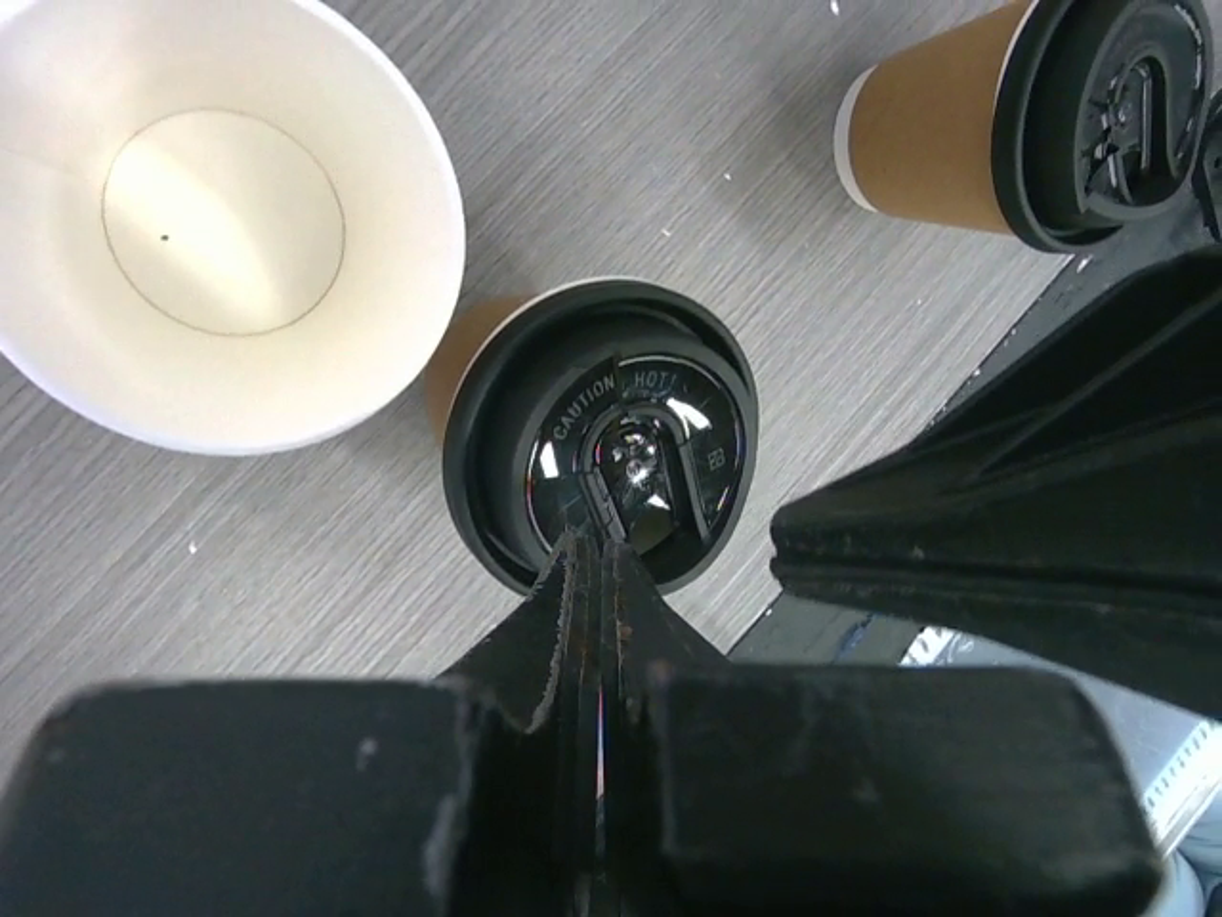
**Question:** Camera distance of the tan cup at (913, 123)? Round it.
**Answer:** Around 27 centimetres.

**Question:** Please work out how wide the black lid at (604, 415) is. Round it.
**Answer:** Around 8 centimetres.

